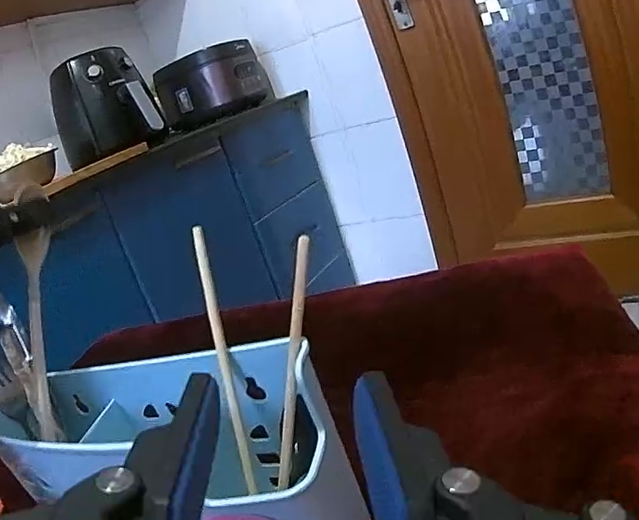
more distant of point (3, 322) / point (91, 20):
point (91, 20)
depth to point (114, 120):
109.5 cm
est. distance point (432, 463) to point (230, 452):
17.8 cm
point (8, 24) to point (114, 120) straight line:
54.0 cm
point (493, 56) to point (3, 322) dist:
124.9 cm
